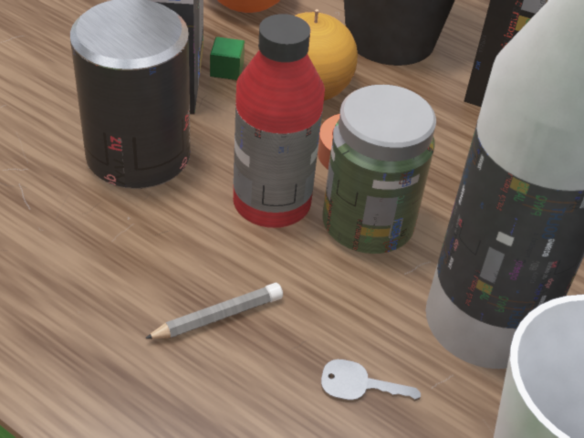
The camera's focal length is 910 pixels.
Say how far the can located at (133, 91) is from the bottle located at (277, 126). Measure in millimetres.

94 millimeters

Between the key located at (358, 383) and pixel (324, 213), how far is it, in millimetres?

127 millimeters

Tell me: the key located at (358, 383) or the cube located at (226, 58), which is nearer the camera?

the key

